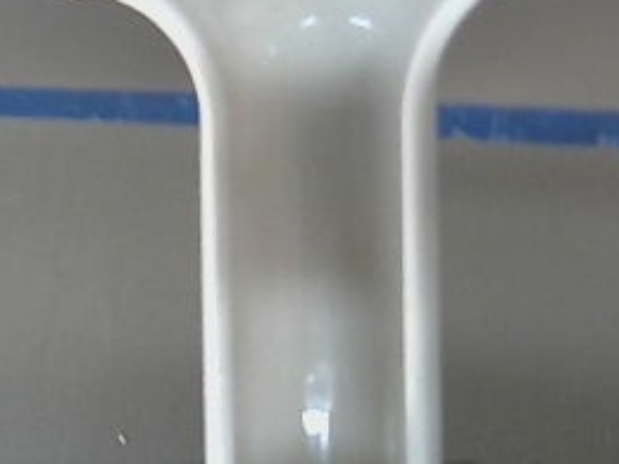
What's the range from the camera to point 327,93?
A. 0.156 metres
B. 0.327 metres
A
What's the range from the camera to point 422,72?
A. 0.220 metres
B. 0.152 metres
B
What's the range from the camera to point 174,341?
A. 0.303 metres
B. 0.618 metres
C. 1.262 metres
A
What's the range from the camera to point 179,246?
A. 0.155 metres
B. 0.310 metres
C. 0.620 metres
B
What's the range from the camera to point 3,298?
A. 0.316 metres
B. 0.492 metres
A
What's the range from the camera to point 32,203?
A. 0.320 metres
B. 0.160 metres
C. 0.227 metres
A
